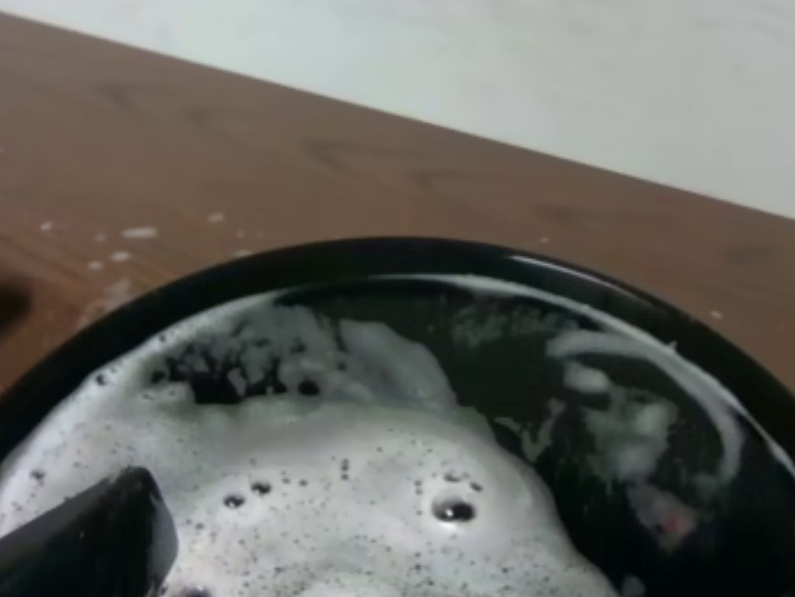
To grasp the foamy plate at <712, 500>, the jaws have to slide right.
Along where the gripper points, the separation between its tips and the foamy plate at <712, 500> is eighteen centimetres.
